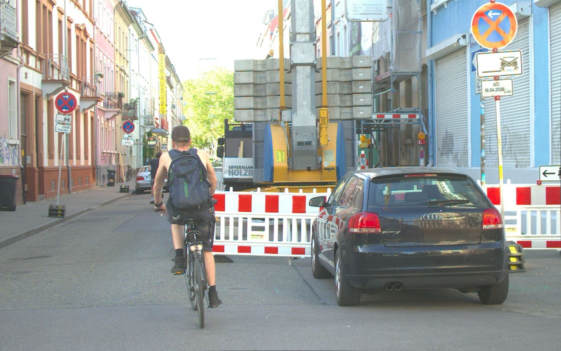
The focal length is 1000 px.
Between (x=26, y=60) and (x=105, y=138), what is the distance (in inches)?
837

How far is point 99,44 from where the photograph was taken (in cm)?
5146

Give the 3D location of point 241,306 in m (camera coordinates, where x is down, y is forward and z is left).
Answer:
(1.43, 10.66, 0.40)

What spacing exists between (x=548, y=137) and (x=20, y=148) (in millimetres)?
19359

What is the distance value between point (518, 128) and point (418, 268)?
9514 mm

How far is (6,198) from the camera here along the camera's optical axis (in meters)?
28.8

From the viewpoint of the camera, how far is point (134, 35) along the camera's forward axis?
72.3 meters

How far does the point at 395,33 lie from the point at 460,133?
13.2ft

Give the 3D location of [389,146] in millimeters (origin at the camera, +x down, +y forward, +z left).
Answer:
(-858, 33366, -3696)

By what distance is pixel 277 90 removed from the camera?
23165 millimetres

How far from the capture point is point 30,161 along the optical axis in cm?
3278

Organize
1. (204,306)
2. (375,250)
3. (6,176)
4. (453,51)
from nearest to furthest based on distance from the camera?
(204,306), (375,250), (453,51), (6,176)

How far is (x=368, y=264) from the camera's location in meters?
9.87

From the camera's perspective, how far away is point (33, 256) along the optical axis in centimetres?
1700

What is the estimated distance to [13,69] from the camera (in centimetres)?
3051

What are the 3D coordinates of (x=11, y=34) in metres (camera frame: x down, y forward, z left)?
(-3.53, 25.88, 6.90)

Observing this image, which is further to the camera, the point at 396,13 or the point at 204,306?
the point at 396,13

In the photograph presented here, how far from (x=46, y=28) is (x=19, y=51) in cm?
985

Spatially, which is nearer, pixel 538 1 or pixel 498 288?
pixel 498 288

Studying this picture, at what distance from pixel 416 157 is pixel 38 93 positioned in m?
14.2

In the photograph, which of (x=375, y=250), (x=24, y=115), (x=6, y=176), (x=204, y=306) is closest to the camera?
(x=204, y=306)

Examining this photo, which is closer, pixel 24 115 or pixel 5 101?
pixel 5 101

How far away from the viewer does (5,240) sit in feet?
63.4
